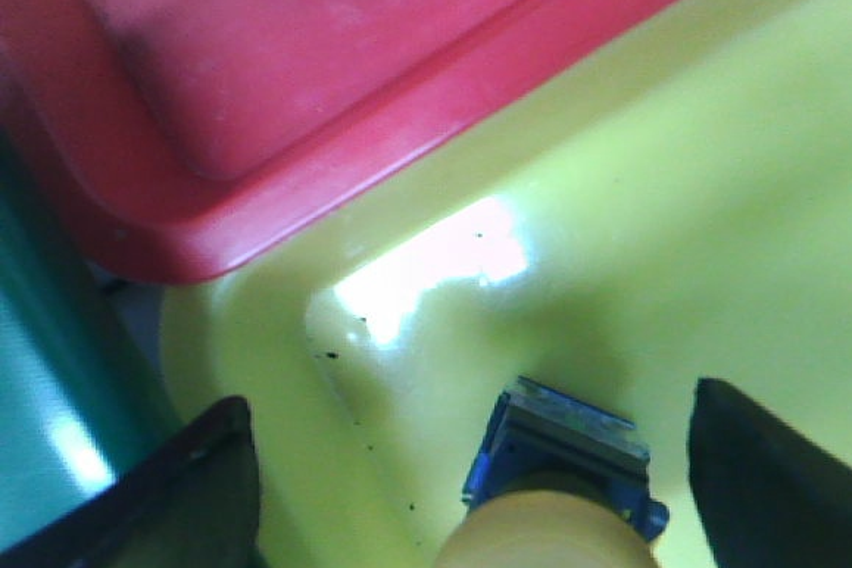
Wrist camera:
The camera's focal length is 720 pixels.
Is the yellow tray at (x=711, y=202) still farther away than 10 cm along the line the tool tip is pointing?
No

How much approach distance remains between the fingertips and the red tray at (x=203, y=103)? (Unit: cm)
Roughly 9.4 cm.

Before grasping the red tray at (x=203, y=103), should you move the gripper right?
No

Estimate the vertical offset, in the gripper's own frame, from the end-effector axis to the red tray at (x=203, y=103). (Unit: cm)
It's 3.9 cm up in the gripper's frame.

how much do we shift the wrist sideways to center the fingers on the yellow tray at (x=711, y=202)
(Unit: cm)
Best guess: 5.6 cm right.

